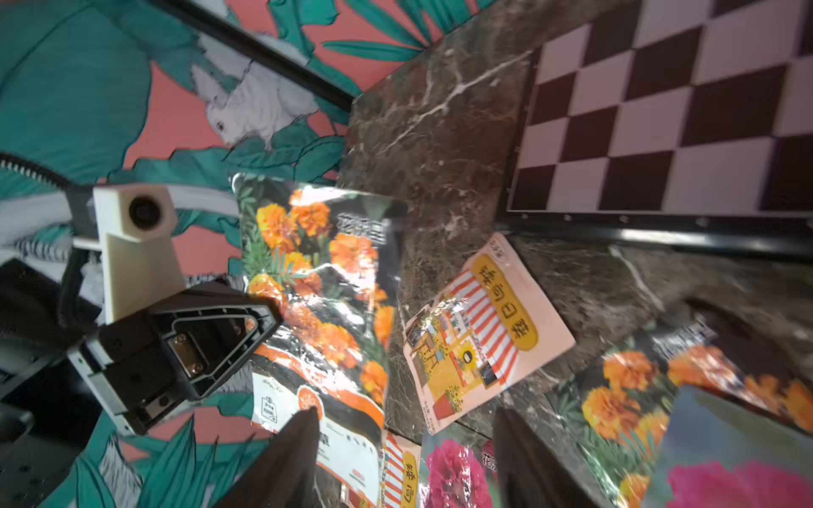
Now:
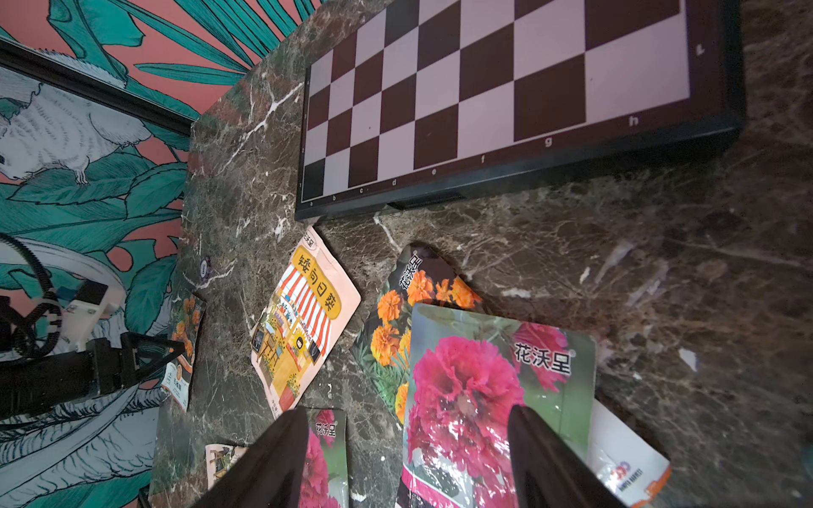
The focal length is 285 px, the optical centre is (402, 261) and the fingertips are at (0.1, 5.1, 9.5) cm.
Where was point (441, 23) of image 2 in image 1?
out of view
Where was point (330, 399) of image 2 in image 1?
[505, 435]
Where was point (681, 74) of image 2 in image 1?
out of view
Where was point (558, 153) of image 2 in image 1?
out of view
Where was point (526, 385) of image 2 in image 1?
out of view
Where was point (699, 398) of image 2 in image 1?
out of view
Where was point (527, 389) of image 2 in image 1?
out of view
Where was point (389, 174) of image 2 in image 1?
[688, 208]
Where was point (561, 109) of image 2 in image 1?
out of view
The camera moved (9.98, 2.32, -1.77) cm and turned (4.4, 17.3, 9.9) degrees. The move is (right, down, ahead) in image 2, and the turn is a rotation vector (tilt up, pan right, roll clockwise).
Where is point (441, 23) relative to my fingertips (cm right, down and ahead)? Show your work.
Same point in image 1: out of view, so can't triangulate
Estimated depth ≈ 18.2 cm
Right of the camera ≈ 2.5 cm
Down from the camera ≈ -14.2 cm
Offset = (right, down, depth) - fingertips = (2.5, -14.2, 18.2) - (0.1, 5.1, 9.5) = (2.4, -19.3, 8.7) cm
Between the fingers? no
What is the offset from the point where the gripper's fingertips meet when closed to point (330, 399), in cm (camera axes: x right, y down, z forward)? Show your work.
Same point in image 1: (505, 435)
Lens distortion: small
Corrected for the turn = (505, 435) rotated by (-4.4, -17.3, -9.9) degrees = (447, 439)
Shift in x = 447 - 330 = 117 px
Pixels from centre = 447 - 402 = 45 px
Depth = (focal length × move right - pixels from centre × move ahead) / shift = (285 × 9.98 - 45 × (-1.77)) / 117 = (2844.3 - (-79.65)) / 117 = 2923.95 / 117 = 25.0 cm
Right of the camera ≈ -6.3 cm
Down from the camera ≈ 11.3 cm
Offset = (right, down, depth) - fingertips = (-6.3, 11.3, 25.0) - (0.1, 5.1, 9.5) = (-6.4, 6.2, 15.5) cm
Between the fingers? no
